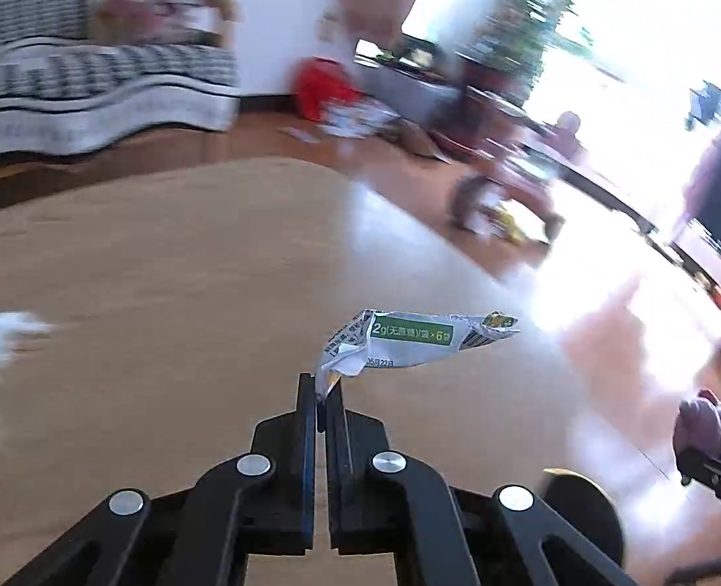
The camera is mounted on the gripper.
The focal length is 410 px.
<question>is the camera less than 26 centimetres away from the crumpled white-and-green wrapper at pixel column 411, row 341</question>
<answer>Yes</answer>
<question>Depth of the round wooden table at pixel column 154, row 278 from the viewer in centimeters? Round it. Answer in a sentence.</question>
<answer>The round wooden table at pixel column 154, row 278 sits about 32 centimetres away.</answer>
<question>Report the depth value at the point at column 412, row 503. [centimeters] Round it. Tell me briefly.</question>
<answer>Depth: 7 centimetres.</answer>
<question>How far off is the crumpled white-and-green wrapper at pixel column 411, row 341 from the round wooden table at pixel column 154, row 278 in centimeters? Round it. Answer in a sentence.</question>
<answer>I get 27 centimetres.</answer>
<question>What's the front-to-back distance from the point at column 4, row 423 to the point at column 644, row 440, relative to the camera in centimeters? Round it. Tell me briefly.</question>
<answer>Roughly 79 centimetres.</answer>
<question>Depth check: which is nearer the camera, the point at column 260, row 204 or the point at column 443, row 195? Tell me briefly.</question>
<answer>The point at column 260, row 204, it seems.</answer>
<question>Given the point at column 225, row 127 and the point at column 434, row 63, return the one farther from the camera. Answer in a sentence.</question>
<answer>The point at column 434, row 63 is the farther one.</answer>
